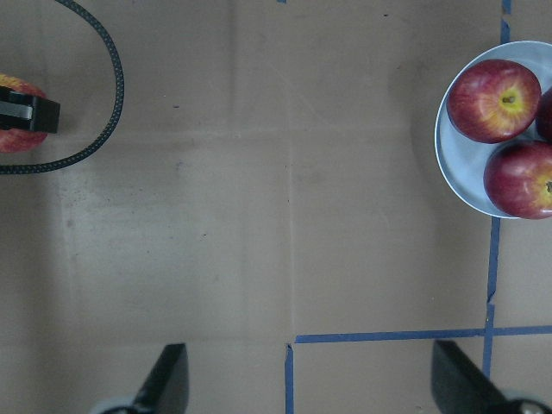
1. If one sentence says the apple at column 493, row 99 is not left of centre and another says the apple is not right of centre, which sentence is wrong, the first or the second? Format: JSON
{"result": "the second"}
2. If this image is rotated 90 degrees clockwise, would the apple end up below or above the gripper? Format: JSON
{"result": "below"}
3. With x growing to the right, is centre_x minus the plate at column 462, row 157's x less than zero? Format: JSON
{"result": "yes"}
